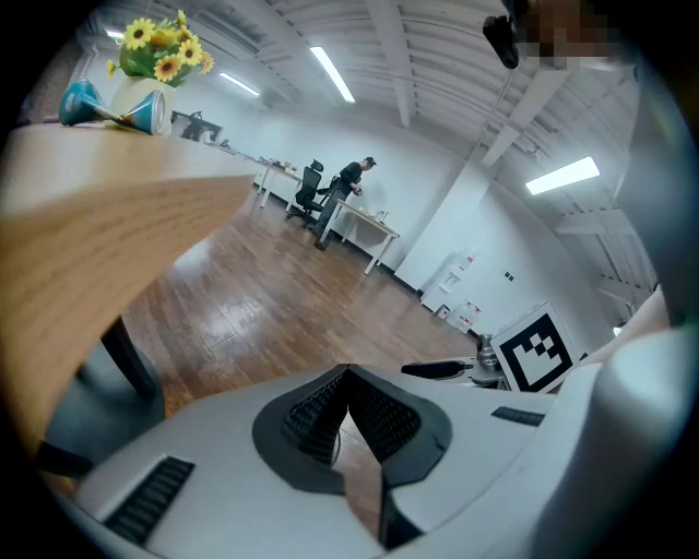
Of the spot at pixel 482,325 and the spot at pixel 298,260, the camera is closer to the spot at pixel 298,260.
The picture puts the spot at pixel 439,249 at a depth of 9 feet.
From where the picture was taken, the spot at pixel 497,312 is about 8 feet away.
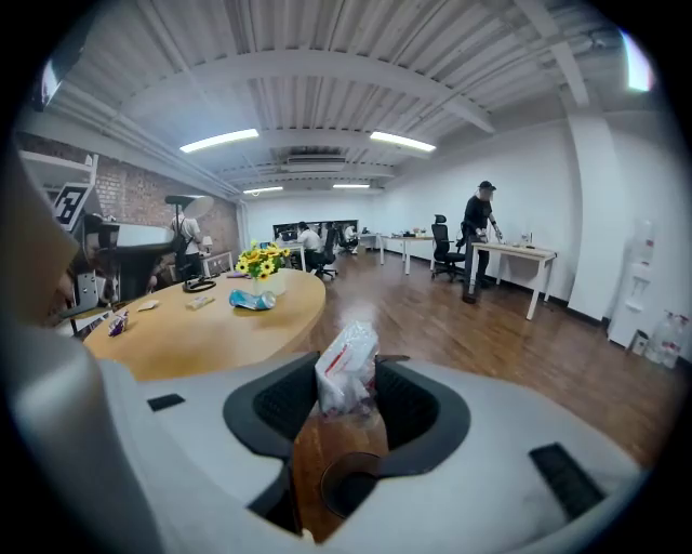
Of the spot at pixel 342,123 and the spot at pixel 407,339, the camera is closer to the spot at pixel 407,339.
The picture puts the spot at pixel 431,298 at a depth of 7 feet.
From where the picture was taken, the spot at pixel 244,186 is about 14 feet away.
